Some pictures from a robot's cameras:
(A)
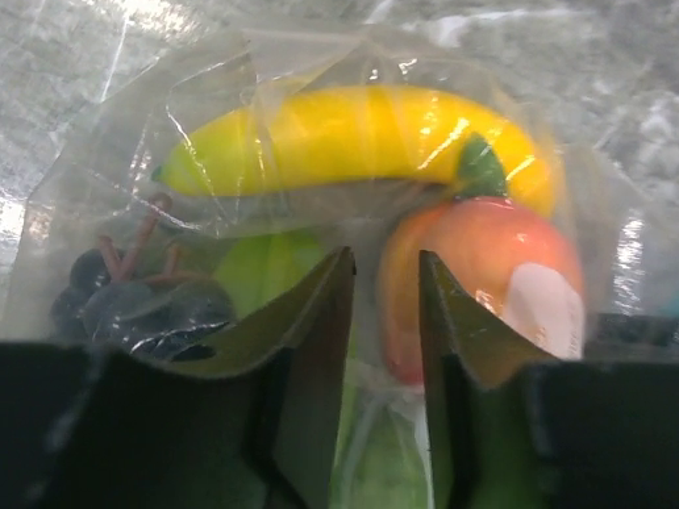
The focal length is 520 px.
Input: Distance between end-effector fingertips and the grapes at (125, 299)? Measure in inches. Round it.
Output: It's 3 inches.
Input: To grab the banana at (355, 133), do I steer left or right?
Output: Left, that's it.
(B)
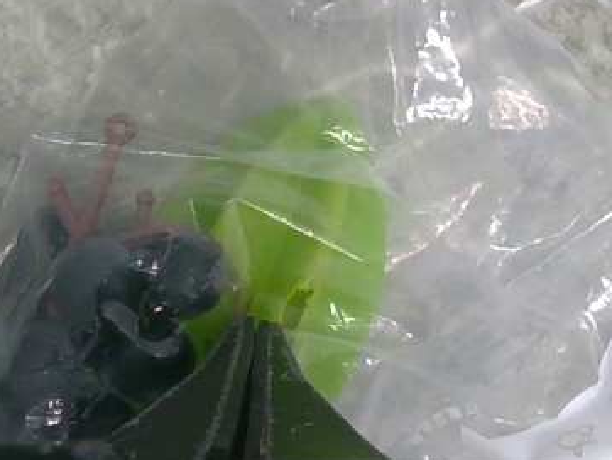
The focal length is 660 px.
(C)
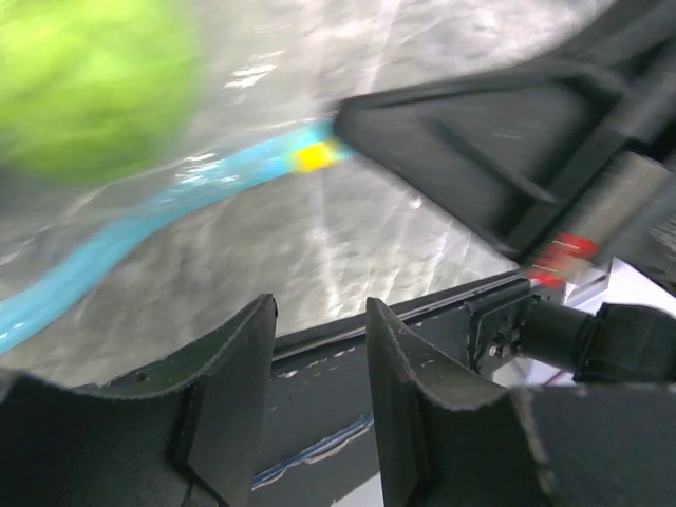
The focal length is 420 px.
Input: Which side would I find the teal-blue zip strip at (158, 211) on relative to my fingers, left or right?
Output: For the teal-blue zip strip at (158, 211), it's left.
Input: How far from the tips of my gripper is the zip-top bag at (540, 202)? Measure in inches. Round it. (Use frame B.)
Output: approx 6 inches
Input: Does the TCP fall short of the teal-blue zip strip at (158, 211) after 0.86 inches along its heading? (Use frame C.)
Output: Yes
